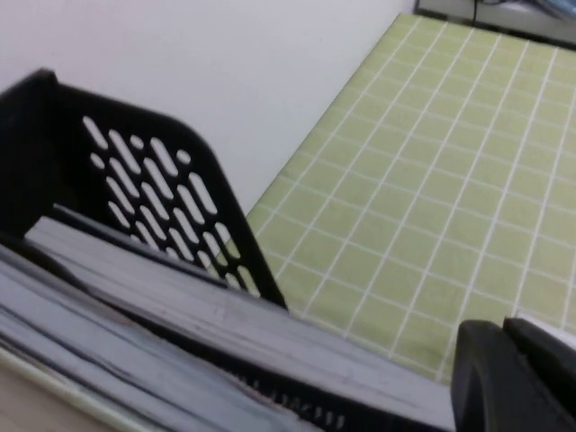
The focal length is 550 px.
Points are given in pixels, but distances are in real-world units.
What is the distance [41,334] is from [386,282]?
1.321ft

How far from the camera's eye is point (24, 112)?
0.281m

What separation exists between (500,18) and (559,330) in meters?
0.622

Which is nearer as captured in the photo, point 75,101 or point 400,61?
point 75,101

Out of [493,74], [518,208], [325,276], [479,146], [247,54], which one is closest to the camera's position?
[247,54]

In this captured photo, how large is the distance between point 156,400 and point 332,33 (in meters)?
0.585

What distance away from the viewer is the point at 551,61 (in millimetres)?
843

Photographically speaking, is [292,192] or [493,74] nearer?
[292,192]

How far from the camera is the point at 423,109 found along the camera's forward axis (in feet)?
2.478

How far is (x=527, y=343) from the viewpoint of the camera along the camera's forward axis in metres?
0.101

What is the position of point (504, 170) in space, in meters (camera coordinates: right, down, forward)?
(0.258, -0.060, 0.661)

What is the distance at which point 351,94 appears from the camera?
781mm

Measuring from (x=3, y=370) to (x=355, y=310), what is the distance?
0.379m

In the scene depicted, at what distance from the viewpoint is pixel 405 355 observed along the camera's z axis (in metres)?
0.483

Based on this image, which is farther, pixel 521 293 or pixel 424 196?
pixel 424 196

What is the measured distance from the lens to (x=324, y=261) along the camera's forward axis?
0.563 meters

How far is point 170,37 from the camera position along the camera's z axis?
14.96 inches

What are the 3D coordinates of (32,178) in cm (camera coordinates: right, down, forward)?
(-13.8, -2.3, 29.7)

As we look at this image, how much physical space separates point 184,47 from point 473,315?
0.347 metres

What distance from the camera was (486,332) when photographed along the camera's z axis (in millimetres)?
106

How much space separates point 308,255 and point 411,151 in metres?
0.219

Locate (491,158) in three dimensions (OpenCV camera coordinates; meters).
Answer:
(0.249, -0.076, 0.678)

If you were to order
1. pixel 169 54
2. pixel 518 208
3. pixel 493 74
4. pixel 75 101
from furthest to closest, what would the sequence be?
pixel 493 74
pixel 518 208
pixel 169 54
pixel 75 101
